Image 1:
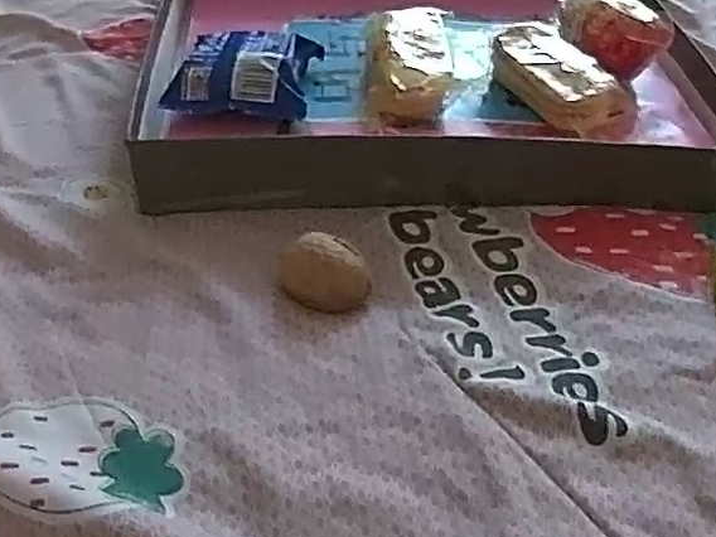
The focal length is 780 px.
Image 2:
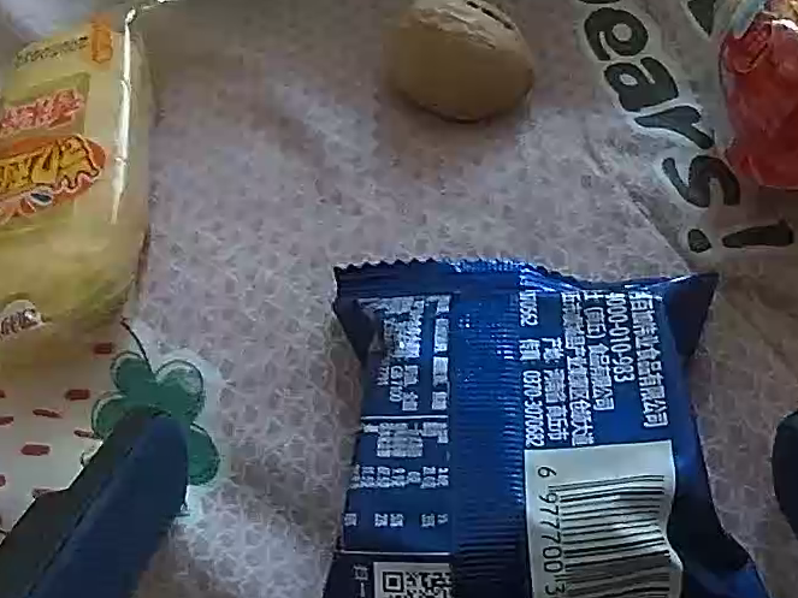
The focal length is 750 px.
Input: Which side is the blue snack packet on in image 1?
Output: left
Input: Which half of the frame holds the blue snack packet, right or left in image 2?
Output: right
